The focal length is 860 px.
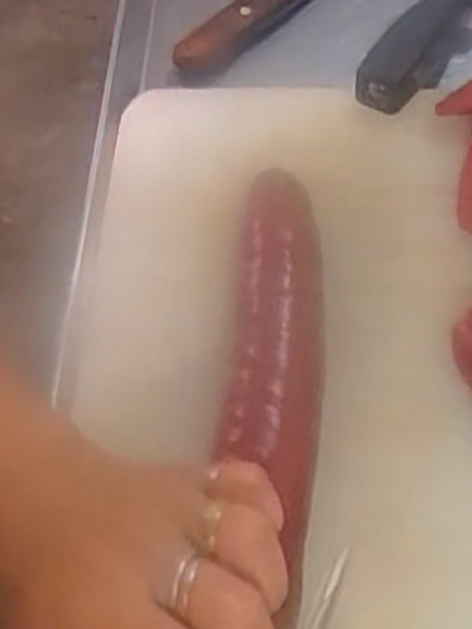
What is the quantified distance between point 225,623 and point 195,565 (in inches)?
0.79

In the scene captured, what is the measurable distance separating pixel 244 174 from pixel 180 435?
0.472 ft

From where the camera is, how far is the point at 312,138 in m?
0.455

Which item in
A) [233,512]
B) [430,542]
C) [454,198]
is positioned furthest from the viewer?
[454,198]

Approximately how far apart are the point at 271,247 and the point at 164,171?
0.098 m

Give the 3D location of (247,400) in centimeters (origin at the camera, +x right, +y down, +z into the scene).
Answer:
(0.6, 3.3, 35.4)

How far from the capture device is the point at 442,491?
1.185ft

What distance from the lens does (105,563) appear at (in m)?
0.297

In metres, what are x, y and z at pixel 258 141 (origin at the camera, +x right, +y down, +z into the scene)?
(0.012, -0.094, 0.457)

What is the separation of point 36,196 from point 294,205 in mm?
1213

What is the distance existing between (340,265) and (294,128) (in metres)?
0.092

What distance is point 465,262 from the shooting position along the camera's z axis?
1.351 ft

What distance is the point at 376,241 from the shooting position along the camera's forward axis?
0.420 m

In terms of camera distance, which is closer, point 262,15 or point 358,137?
point 358,137

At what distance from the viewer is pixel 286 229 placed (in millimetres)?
385

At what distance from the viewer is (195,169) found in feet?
1.477

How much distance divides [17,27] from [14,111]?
0.241 m

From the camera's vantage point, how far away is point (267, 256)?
0.387 metres

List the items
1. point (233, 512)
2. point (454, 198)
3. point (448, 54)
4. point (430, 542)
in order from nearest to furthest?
point (233, 512) < point (430, 542) < point (454, 198) < point (448, 54)

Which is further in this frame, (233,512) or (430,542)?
(430,542)

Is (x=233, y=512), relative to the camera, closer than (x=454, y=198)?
Yes

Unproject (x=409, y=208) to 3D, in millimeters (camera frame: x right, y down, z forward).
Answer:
(88, -54, 427)

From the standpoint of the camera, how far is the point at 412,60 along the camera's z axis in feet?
1.444
